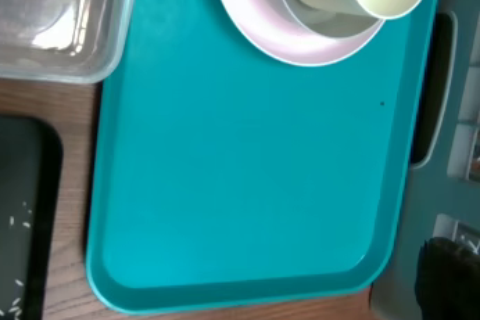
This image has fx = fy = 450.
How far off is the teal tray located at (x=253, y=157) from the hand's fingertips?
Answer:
Approximately 11.8 in.
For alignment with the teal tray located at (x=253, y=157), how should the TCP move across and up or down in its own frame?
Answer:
1.7 in to the right, 5.8 in down.
